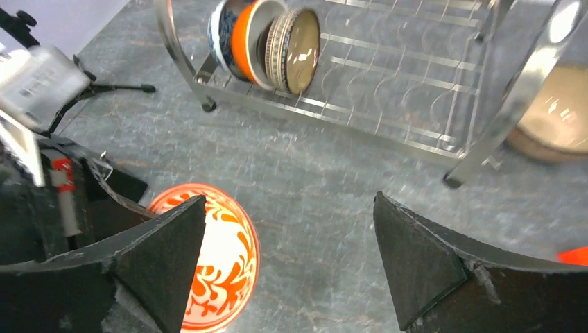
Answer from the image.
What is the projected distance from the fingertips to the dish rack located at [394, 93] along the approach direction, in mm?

296 millimeters

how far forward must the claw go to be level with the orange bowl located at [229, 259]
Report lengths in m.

0.024 meters

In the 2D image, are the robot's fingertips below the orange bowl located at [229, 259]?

No

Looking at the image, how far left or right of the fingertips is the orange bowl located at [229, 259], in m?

Left: 0.055 meters

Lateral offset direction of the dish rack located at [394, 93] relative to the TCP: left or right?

Right

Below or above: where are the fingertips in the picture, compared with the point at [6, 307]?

Above

